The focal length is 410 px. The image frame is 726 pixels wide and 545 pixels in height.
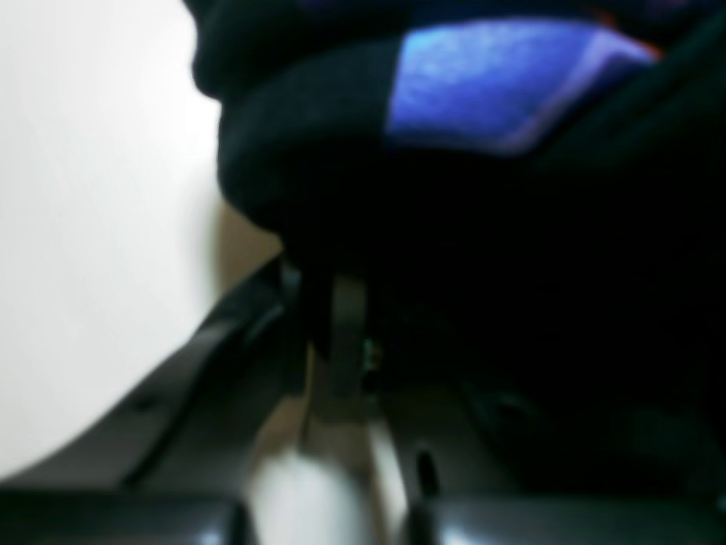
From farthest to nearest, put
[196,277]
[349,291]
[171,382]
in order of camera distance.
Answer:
[196,277] > [349,291] > [171,382]

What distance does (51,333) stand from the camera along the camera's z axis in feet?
0.386

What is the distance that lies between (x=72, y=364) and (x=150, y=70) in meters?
0.102

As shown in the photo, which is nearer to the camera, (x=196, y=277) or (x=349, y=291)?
(x=349, y=291)

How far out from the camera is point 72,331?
118mm

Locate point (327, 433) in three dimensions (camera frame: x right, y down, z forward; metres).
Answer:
(-0.011, 0.047, 0.120)

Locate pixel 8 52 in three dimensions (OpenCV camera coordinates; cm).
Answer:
(-12.6, -7.8, 13.4)

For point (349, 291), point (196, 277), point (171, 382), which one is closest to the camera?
point (171, 382)

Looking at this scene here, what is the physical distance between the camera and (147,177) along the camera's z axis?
0.131 metres

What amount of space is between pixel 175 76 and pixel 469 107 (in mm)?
116

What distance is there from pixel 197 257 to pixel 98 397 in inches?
2.01

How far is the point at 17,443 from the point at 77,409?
0.019 meters

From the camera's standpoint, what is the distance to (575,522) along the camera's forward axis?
0.039 m

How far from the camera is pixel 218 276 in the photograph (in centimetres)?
12.7

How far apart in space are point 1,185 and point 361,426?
0.140 metres

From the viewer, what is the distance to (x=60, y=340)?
0.385 feet

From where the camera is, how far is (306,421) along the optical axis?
12.0cm

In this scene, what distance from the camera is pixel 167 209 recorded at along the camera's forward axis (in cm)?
12.9

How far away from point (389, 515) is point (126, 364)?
89 millimetres

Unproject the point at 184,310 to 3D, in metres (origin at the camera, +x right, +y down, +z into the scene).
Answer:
(-0.056, 0.012, 0.123)

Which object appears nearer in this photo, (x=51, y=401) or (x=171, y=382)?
(x=171, y=382)

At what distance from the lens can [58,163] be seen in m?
0.128

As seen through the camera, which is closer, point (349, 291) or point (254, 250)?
point (349, 291)
